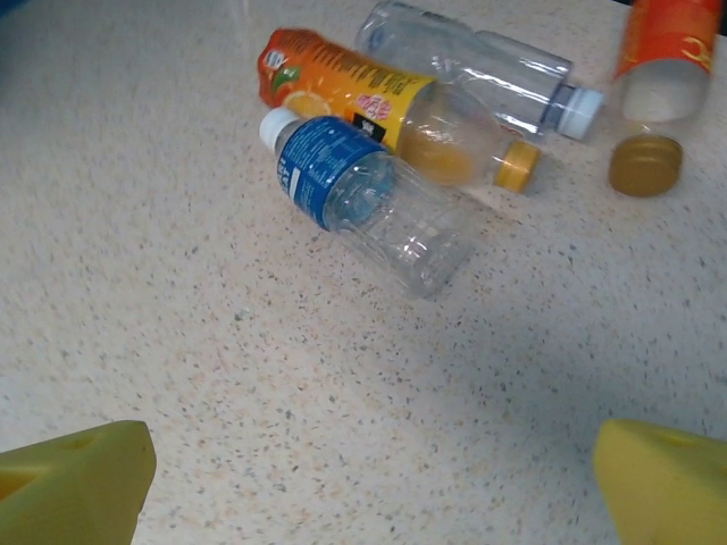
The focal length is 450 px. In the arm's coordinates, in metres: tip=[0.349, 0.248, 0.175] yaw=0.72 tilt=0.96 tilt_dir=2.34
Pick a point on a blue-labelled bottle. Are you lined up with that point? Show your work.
Blue-labelled bottle: pixel (357, 190)
Going straight down, the gripper lands at: (392, 489)
Offset right in the picture: about -0.013 m
Offset up in the picture: about 0.150 m
Picture right, in the arm's axes = (cos(yaw), sin(yaw)) = (cos(0.72), sin(0.72)) = (0.752, 0.659)
Picture up, in the arm's axes = (-sin(yaw), cos(yaw)) = (-0.659, 0.752)
Move = offset right * picture right + offset up * picture up = -0.013 * (0.752, 0.659) + 0.150 * (-0.659, 0.752) = (-0.109, 0.104) m
New position = tip + move = (0.349, 0.248) + (-0.109, 0.104) = (0.240, 0.352) m
Distance to move = sqrt((-0.109)^2 + 0.104^2) = 0.151 m
Lined up (within 0.02 m)? 0.151 >= 0.02, so no
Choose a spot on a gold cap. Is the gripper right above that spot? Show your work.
Gold cap: pixel (644, 169)
Going straight down, the gripper lands at: (392, 489)
Offset right in the picture: about 0.163 m
Offset up in the picture: about 0.175 m
Picture right, in the arm's axes = (cos(yaw), sin(yaw)) = (cos(0.72), sin(0.72)) = (0.752, 0.659)
Picture up, in the arm's axes = (-sin(yaw), cos(yaw)) = (-0.659, 0.752)
Move = offset right * picture right + offset up * picture up = 0.163 * (0.752, 0.659) + 0.175 * (-0.659, 0.752) = (0.007, 0.239) m
New position = tip + move = (0.349, 0.248) + (0.007, 0.239) = (0.356, 0.487) m
Distance to move = sqrt(0.007^2 + 0.239^2) = 0.239 m
Lined up (within 0.02 m)? 0.239 >= 0.02, so no
